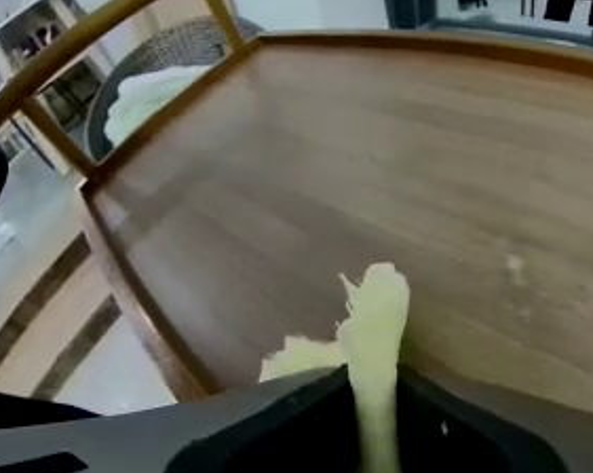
Assess if pixel x=294, y=150 is at a larger distance from the camera than pixel x=486, y=233. Yes or no?
=> Yes.
From this vantage point, how far off is pixel x=171, y=159 (inches)? Number only.
=> 11.5
Give an estimate of the distance between pixel x=317, y=110 and pixel x=294, y=150. (Unit: inches) Number only.
=> 1.8
